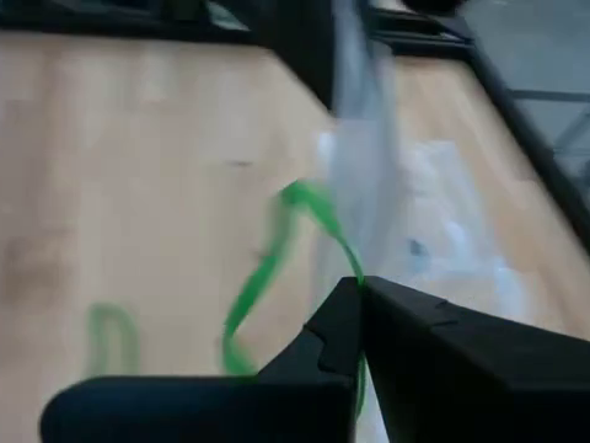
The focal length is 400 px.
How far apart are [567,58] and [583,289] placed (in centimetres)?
239.8

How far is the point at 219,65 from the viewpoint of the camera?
43.1 centimetres

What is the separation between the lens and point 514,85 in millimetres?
1887

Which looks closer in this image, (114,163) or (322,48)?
(322,48)

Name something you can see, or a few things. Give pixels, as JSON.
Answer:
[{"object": "thin green rubber band", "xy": [315, 203]}]

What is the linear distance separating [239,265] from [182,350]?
0.073 m

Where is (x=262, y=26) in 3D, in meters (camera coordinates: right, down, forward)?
(-0.011, -0.064, 0.132)

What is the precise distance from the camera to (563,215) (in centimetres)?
40.0

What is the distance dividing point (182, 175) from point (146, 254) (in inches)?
3.09

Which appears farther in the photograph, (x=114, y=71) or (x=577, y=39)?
(x=577, y=39)

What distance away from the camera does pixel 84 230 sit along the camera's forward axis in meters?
0.300

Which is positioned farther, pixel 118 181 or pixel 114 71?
pixel 114 71

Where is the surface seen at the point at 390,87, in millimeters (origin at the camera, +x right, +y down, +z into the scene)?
(113, -158, 468)

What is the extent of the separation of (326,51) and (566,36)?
2928 millimetres

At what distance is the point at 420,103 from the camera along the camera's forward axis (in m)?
0.461

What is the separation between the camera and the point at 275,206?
1.122 ft

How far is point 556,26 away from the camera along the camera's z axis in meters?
2.348

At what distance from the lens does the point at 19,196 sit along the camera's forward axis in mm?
306
